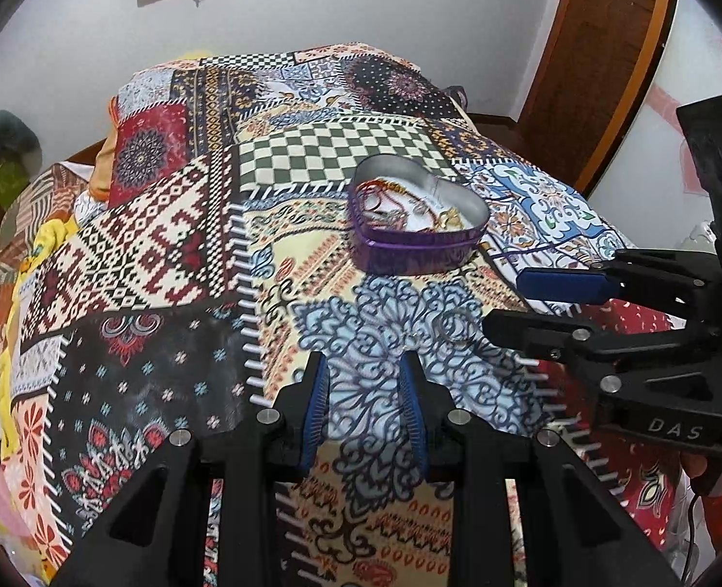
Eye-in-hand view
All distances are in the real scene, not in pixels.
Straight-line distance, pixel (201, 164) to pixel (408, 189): 185 mm.
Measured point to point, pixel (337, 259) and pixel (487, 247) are 118 mm apart.
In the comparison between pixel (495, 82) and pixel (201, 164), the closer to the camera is pixel (201, 164).
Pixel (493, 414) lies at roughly 124 mm from the camera.
